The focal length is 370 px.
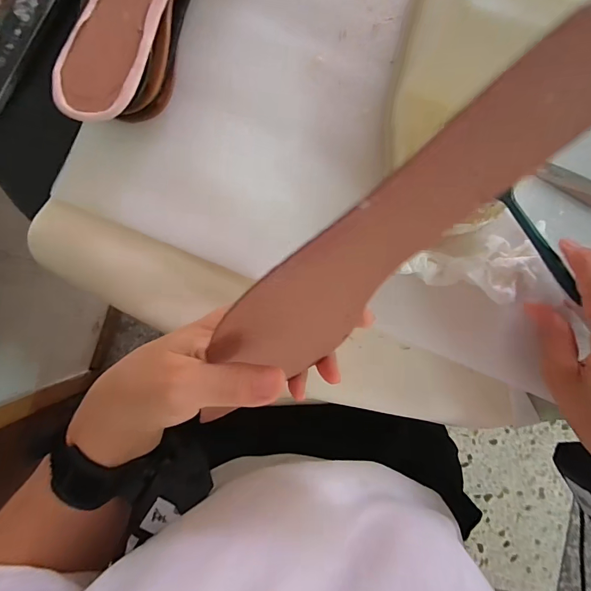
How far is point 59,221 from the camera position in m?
0.27

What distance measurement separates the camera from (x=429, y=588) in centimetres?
20.2

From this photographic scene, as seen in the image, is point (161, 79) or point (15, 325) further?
point (15, 325)

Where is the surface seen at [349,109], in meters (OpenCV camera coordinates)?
(0.040, -0.138, 0.261)

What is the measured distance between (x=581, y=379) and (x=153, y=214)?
29.6 centimetres

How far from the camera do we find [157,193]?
0.860 feet

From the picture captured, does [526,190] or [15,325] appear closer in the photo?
[526,190]

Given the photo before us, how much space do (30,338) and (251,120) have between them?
1.916 feet

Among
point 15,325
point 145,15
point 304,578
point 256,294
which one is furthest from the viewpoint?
point 15,325

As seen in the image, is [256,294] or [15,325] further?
[15,325]

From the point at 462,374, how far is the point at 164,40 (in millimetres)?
322

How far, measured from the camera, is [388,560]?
209 mm

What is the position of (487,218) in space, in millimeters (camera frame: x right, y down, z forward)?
(122, -51, 232)

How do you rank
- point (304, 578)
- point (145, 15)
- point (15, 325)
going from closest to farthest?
point (304, 578), point (145, 15), point (15, 325)

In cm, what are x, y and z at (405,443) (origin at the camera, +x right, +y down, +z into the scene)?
(11.1, 14.5, 39.2)

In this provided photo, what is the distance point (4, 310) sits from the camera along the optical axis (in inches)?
22.71

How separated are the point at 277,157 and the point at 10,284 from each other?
1.700ft

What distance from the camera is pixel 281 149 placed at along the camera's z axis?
0.871ft

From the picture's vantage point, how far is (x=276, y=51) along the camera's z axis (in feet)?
0.87

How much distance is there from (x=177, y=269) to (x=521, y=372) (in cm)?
25.8

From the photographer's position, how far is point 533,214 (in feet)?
0.89

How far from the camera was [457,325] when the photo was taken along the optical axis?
27.9 centimetres

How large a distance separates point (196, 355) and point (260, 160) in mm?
150
